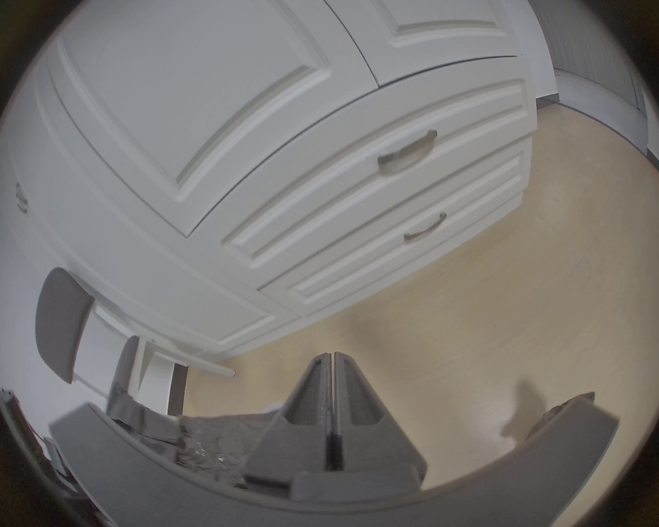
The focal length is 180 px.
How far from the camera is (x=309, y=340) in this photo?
549mm

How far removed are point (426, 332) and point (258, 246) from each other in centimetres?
42.1

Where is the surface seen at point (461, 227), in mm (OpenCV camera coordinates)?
(335, -92, 385)

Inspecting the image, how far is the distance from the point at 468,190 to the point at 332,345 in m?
0.534

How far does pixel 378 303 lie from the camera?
0.500 meters

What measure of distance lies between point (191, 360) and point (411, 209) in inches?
32.03

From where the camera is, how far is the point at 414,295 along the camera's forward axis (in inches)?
17.87

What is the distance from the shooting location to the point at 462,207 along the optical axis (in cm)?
34.5

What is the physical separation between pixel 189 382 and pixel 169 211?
109.1 centimetres

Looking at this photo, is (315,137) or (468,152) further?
(468,152)

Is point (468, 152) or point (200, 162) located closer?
point (200, 162)

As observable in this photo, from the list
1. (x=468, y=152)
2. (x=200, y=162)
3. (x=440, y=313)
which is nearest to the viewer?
(x=200, y=162)

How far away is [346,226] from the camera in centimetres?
31.8

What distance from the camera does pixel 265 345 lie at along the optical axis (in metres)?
0.629

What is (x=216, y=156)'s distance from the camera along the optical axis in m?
0.203

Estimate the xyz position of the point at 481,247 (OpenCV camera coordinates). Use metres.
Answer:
(0.431, -0.046, 0.409)

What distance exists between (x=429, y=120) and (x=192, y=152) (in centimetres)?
35.6

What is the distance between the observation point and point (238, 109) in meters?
0.170

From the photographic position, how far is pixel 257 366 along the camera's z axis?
587mm

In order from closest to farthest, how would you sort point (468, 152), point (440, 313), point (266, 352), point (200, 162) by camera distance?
point (200, 162)
point (468, 152)
point (440, 313)
point (266, 352)

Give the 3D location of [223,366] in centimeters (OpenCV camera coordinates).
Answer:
(-49.1, 47.2, 67.8)

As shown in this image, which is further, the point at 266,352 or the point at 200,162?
the point at 266,352

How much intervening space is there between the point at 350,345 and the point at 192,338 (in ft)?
1.826
